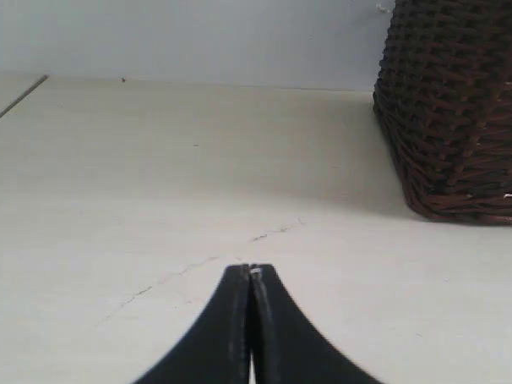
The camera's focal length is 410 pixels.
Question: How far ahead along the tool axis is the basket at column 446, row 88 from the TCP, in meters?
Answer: about 0.278 m

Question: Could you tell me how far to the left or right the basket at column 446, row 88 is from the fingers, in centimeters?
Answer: 17.7 cm right

